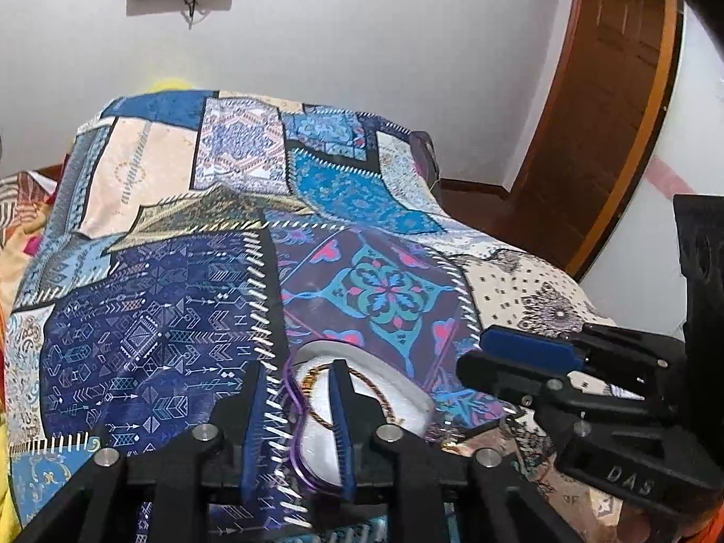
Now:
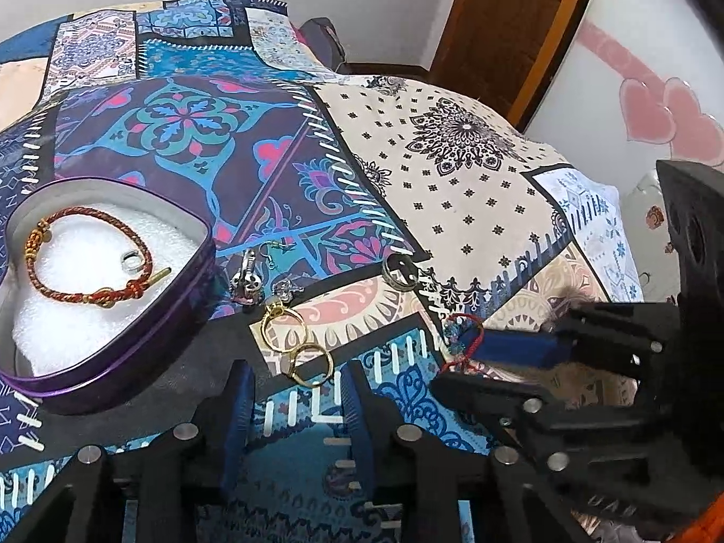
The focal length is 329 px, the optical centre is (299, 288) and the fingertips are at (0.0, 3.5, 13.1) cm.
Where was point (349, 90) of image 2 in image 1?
[484, 271]
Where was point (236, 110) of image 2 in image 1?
[419, 289]
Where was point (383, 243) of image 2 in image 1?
[501, 406]
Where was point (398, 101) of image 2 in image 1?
[514, 281]
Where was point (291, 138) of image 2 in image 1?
[453, 320]
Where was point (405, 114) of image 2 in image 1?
[518, 294]
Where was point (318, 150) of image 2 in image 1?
[467, 331]
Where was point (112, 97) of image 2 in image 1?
[323, 246]
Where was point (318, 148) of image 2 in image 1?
[467, 329]
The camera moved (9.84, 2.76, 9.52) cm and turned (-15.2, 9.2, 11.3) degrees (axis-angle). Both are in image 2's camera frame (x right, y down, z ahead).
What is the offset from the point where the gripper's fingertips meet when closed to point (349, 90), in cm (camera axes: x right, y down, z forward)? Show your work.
In image 1: (484, 271)
Lens distortion: too large to triangulate
Depth by eye ≈ 24.8 cm
Right of the camera ≈ 4.3 cm
Down from the camera ≈ -17.3 cm
From the fingertips = (right, down, depth) − fingertips = (4.3, -17.3, 24.8) − (0.0, 3.5, 13.1) = (4.3, -20.8, 11.7) cm
Between the fingers? no
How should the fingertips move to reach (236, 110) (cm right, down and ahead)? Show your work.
In image 1: (419, 289)
Lens distortion: too large to triangulate
Depth by eye ≈ 20.0 cm
Right of the camera ≈ -4.4 cm
Down from the camera ≈ -12.3 cm
From the fingertips = (right, down, depth) − fingertips = (-4.4, -12.3, 20.0) − (0.0, 3.5, 13.1) = (-4.4, -15.8, 6.9) cm
Between the fingers? no
